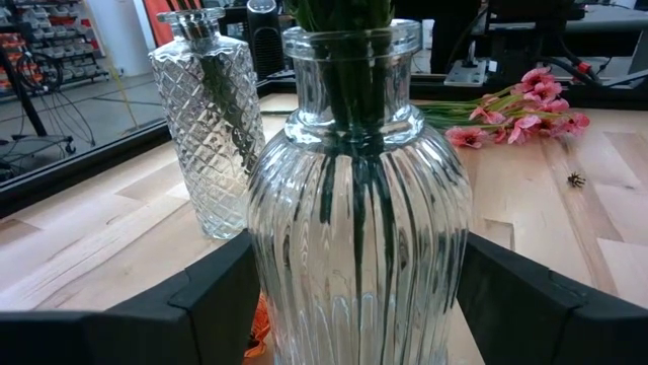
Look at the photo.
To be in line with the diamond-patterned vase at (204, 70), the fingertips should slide 7.4 centimeters to the left.
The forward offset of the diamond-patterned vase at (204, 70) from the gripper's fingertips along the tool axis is 8.2 centimeters.
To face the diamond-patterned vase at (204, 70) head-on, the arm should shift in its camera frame up.
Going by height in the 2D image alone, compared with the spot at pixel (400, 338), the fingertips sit higher.
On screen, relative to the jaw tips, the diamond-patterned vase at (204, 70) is higher.
